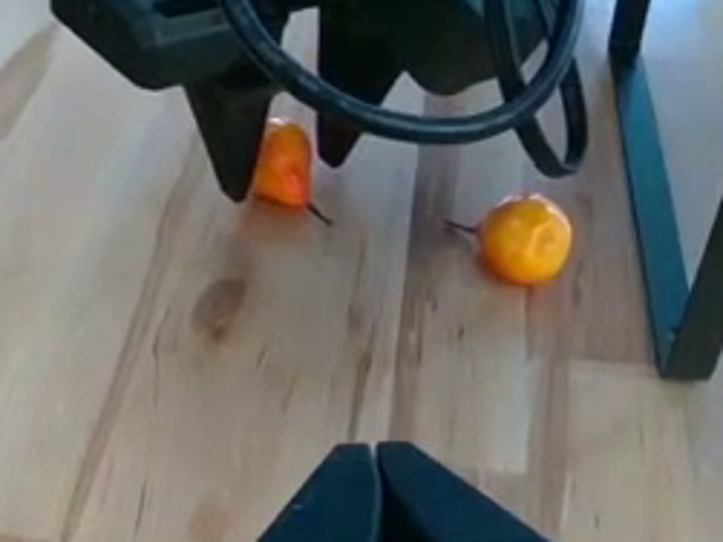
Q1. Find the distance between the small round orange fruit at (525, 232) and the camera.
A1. The small round orange fruit at (525, 232) sits about 12.9 inches away.

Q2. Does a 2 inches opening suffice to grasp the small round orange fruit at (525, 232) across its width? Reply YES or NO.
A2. YES

